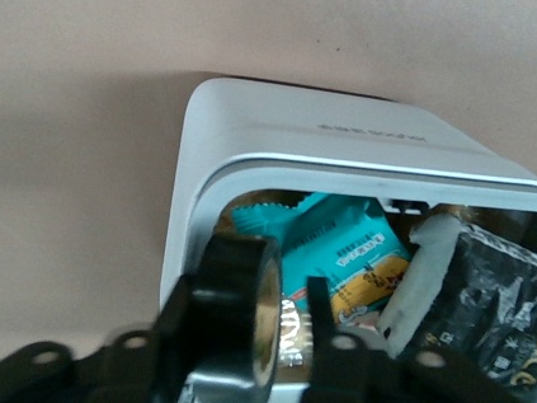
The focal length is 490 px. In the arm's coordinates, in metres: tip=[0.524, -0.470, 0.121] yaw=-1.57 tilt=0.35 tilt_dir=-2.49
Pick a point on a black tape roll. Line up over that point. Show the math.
Black tape roll: at (239, 280)
Where the gripper would land: (249, 326)
Error right in the picture ≈ -0.004 m
Error up in the picture ≈ 0.029 m
Picture right, in the arm's axes = (cos(yaw), sin(yaw)) = (cos(-1.57), sin(-1.57)) = (0.001, -1.000)
Picture up, in the arm's axes = (-sin(yaw), cos(yaw)) = (1.000, 0.001)
Move = error right · picture right + error up · picture up = -0.004 · (0.001, -1.000) + 0.029 · (1.000, 0.001) = (0.029, 0.004) m
Goal = tip + move = (0.524, -0.470) + (0.029, 0.004) = (0.553, -0.466) m
Distance to move = √(0.029² + 0.004²) = 0.029 m
Lined up already (within 0.02 m)? 0.029 ≥ 0.02, so no
